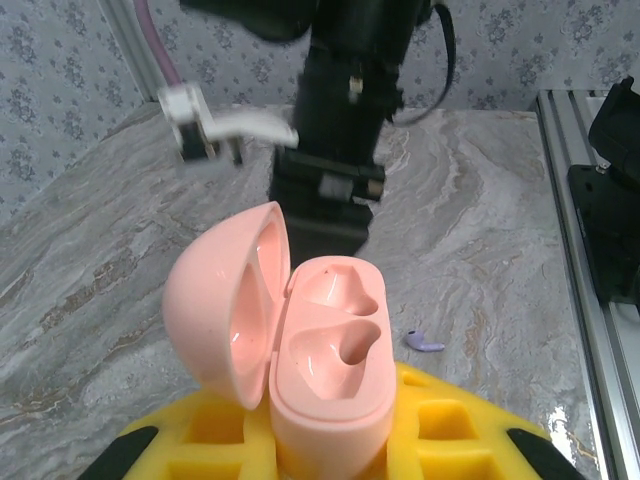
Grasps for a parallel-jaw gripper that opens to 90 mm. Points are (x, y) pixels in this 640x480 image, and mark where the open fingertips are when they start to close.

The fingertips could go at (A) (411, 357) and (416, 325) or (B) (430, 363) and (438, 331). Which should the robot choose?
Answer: A

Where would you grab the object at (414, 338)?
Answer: [[415, 358], [424, 327]]

